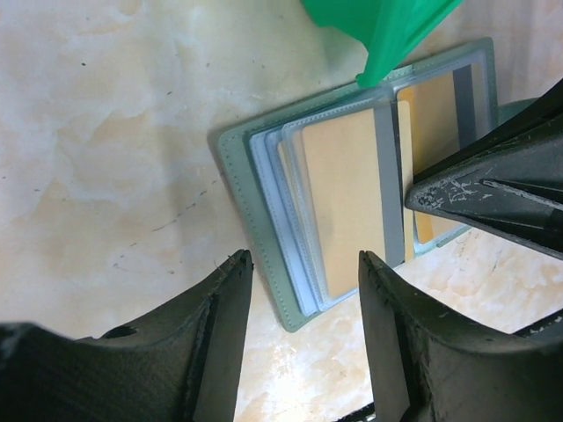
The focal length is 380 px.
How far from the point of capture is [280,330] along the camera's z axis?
0.628 ft

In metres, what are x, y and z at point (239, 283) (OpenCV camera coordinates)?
(-0.013, 0.023, 0.120)

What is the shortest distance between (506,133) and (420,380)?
0.446 ft

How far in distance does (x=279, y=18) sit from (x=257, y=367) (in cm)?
16.2

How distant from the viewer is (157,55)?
0.140 metres

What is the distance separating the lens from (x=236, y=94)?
0.155 meters

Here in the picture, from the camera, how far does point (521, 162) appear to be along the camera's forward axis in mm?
157

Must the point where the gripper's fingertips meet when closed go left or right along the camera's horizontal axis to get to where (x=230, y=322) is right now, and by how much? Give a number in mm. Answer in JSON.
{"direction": "left", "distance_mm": 23}

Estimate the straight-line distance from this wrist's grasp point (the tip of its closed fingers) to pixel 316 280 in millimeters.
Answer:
40

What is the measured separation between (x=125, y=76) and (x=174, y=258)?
0.072m

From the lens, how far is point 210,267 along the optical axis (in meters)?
0.168

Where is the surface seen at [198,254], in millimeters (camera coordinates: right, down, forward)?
(-35, 19, 164)

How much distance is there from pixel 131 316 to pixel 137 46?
104 mm

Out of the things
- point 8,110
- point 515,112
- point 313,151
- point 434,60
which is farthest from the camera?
point 515,112

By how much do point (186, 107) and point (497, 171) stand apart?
135mm

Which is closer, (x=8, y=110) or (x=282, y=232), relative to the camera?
(x=8, y=110)

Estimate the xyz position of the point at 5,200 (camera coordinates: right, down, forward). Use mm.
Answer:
(-92, -4, 132)

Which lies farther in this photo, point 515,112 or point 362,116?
point 515,112

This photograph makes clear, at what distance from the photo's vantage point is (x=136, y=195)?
148 mm

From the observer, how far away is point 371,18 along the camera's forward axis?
0.128 m

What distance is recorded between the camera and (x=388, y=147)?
17.7 cm

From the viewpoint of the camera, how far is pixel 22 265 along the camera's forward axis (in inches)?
5.44

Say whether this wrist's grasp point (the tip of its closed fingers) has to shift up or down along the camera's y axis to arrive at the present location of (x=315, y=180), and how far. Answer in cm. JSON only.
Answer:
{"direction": "up", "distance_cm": 3.3}

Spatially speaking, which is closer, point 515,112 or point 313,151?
point 313,151

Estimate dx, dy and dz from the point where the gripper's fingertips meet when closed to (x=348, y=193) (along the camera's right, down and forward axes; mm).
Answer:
(22, -27, 27)

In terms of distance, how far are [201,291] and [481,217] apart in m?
0.141

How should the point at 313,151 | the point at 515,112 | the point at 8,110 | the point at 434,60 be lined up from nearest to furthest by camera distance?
the point at 8,110 → the point at 313,151 → the point at 434,60 → the point at 515,112
